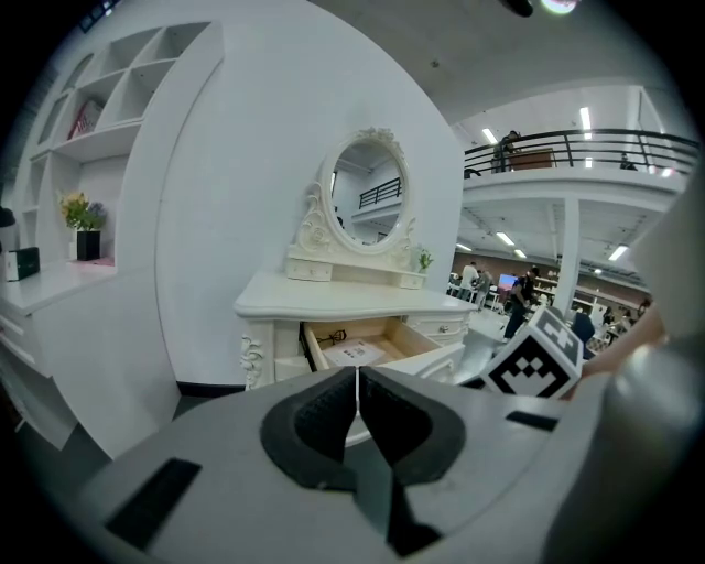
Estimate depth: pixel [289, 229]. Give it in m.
0.702 m
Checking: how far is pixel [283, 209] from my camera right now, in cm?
67.3 cm
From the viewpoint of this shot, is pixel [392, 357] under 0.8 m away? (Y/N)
Y
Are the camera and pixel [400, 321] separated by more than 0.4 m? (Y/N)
Y
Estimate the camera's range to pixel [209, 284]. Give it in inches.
23.4 in
